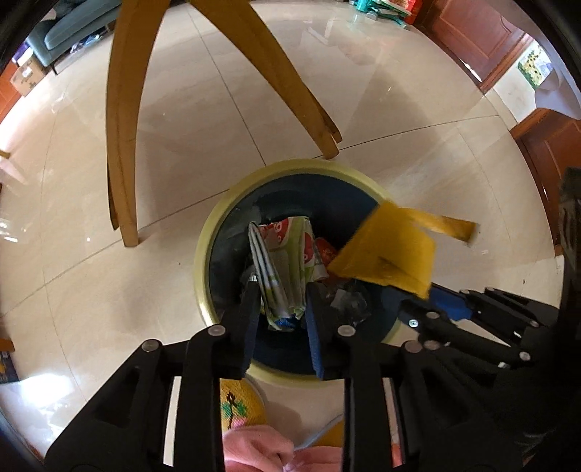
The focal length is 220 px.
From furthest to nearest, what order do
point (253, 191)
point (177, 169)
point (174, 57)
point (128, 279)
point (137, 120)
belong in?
1. point (174, 57)
2. point (177, 169)
3. point (128, 279)
4. point (253, 191)
5. point (137, 120)

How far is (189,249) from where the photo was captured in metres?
0.451

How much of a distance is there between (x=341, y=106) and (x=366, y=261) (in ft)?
1.900

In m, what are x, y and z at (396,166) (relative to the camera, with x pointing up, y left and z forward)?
(0.170, -0.302, 0.540)

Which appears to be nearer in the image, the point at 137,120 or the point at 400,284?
the point at 400,284

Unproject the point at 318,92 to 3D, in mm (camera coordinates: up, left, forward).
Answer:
(406, -99, 577)

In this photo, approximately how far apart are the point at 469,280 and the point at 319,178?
0.604 metres

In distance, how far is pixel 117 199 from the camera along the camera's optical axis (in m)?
0.262

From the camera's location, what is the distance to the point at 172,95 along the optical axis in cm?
54.4

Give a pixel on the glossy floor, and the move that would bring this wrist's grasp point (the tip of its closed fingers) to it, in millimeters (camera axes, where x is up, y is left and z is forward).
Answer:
(399, 109), offset (431, -382, 469)

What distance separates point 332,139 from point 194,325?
0.468 meters

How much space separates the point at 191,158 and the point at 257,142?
0.556 feet

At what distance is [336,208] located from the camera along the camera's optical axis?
0.302 metres

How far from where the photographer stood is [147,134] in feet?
1.664

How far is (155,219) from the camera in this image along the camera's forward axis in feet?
1.504

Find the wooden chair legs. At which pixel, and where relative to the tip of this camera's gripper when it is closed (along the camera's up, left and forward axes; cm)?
(124, 127), offset (13.4, 15.9, 3.2)

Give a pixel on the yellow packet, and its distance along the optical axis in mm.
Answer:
(392, 251), 138 mm

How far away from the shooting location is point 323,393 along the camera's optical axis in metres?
0.403

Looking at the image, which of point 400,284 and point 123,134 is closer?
point 400,284

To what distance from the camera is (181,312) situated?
420 millimetres
